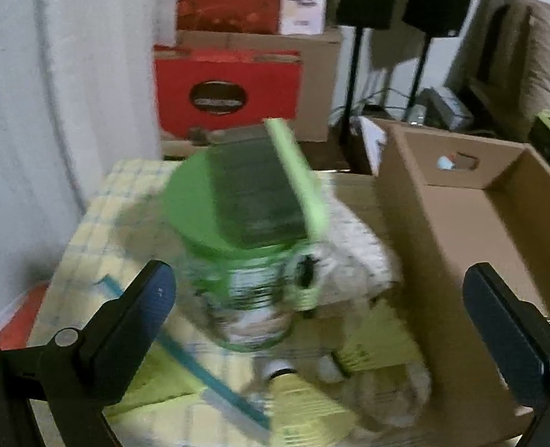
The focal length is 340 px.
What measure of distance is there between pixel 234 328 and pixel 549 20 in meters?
1.132

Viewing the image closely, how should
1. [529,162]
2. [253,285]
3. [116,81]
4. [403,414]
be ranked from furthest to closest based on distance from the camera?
[116,81] > [529,162] > [403,414] > [253,285]

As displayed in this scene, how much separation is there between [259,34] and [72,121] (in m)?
0.458

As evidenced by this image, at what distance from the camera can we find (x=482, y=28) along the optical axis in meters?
0.877

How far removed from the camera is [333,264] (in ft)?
1.078

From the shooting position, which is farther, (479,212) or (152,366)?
(479,212)

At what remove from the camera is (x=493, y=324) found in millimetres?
79

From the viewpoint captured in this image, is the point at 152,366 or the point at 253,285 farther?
the point at 152,366

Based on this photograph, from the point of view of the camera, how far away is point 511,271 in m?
0.351

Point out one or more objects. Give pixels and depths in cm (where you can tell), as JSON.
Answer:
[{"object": "green-lidded clear plastic jar", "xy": [253, 252]}, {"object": "crumpled pale cloth", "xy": [360, 252], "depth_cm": 31.7}, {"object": "teal strip", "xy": [214, 386], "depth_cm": 25.9}, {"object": "raised flip lid", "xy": [264, 191], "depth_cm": 18.6}]

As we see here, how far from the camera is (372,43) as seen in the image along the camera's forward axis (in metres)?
1.003

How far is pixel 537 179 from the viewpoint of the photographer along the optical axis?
1.235 feet

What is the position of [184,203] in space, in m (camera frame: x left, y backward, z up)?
(0.056, -0.208, 0.011)

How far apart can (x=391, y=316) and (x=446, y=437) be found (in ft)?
0.388

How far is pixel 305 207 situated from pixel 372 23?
0.750 metres

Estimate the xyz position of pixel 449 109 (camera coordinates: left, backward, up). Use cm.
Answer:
(-54.0, -92.8, 34.3)

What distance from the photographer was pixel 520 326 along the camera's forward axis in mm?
67

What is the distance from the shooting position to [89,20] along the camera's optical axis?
32.6 cm
